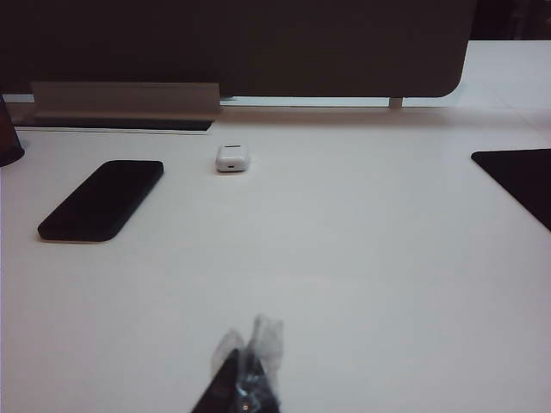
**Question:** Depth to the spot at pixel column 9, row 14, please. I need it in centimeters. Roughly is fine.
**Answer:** 70

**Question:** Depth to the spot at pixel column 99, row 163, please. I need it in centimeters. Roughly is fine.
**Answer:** 55

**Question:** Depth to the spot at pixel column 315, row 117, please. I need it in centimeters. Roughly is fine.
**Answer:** 69

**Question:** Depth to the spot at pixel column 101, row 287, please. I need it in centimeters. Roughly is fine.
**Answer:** 33

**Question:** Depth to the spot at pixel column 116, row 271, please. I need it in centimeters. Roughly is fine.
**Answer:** 35

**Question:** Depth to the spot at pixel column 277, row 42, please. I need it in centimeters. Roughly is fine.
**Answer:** 67

